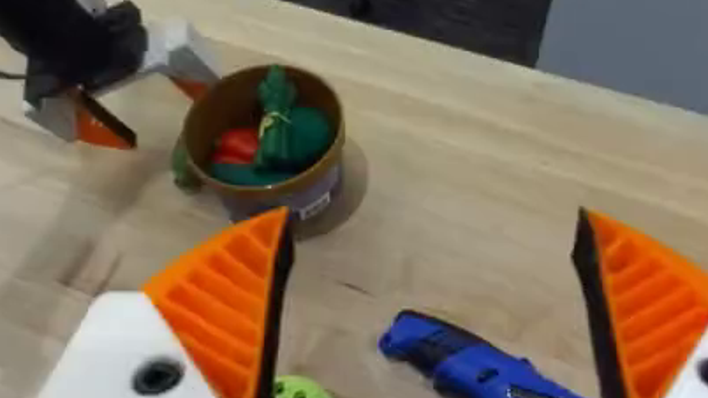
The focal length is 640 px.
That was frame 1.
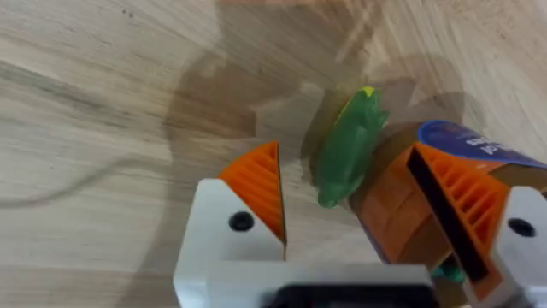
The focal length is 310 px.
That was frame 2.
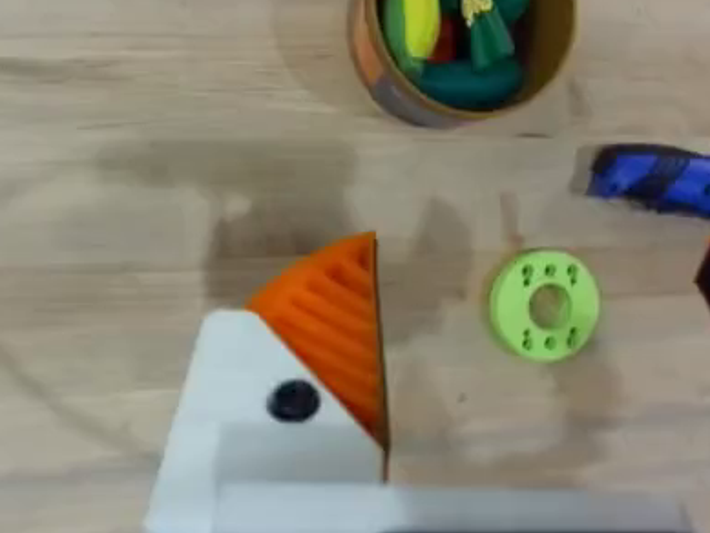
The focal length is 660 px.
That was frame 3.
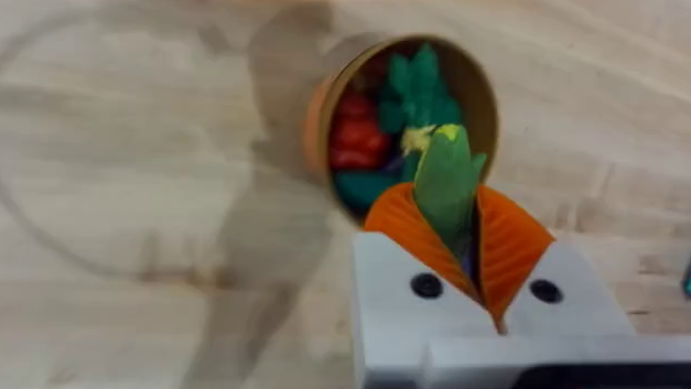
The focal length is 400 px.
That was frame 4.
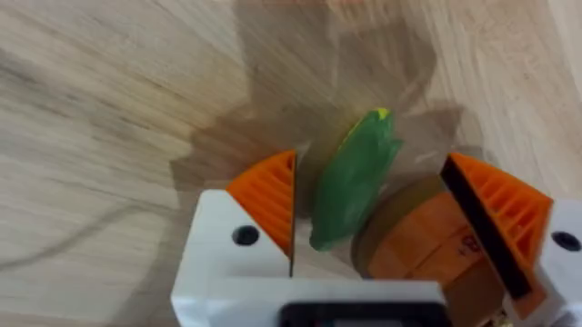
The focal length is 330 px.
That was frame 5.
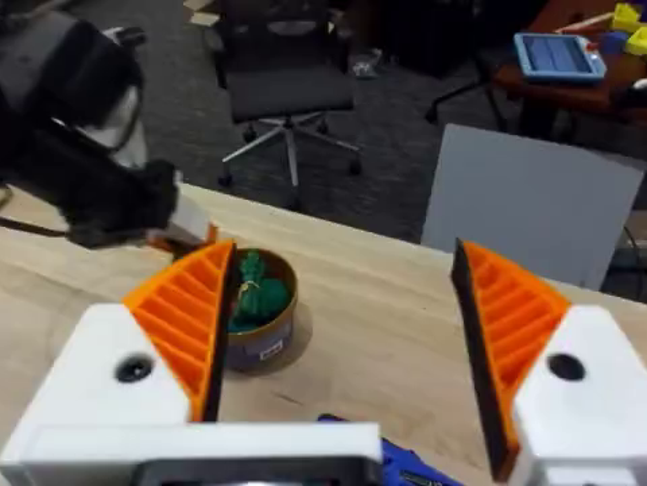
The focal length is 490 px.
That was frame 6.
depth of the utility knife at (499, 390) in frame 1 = 48.5 cm
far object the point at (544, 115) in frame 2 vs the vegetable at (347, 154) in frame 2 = the point at (544, 115) in frame 2
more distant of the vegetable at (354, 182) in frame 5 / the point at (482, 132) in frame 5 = the point at (482, 132) in frame 5
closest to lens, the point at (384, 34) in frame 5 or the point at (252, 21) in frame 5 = the point at (252, 21) in frame 5
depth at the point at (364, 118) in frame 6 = 260.1 cm
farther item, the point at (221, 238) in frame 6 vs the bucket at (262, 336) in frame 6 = the point at (221, 238) in frame 6
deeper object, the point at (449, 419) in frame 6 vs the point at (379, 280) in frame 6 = the point at (379, 280) in frame 6
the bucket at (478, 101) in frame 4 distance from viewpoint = 30.4 cm
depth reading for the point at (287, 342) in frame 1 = 56.4 cm
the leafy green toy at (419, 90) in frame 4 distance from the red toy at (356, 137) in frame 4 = 5.3 cm
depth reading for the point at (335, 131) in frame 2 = 21.2 cm
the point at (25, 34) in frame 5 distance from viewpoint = 12.0 cm
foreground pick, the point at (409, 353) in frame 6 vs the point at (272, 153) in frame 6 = the point at (409, 353) in frame 6
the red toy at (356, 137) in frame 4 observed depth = 28.6 cm
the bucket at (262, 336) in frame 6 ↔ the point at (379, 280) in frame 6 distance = 23.1 cm
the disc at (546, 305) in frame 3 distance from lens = 53.5 cm
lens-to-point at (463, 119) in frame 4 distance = 32.2 cm
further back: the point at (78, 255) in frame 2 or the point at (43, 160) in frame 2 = the point at (78, 255) in frame 2
